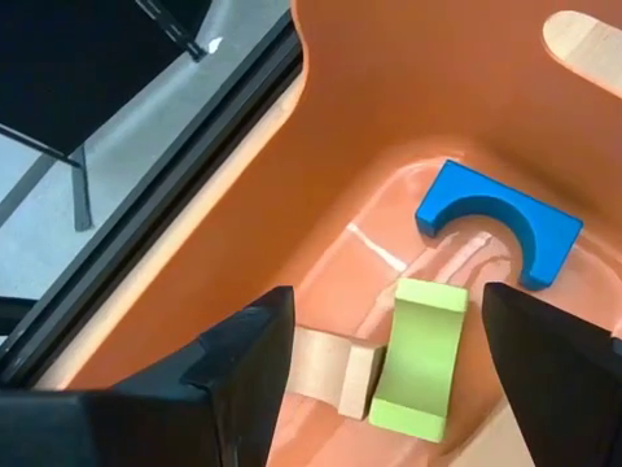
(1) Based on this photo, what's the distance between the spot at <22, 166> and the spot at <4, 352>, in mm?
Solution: Around 1449 mm.
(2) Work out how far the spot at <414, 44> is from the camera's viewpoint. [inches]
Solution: I'd say 5.8 in.
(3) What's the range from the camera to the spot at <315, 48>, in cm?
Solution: 14.1 cm from the camera.
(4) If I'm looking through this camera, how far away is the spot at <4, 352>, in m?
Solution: Around 0.250 m.
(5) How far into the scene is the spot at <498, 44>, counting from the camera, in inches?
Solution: That's 5.2 in.
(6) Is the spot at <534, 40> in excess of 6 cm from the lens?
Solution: Yes.
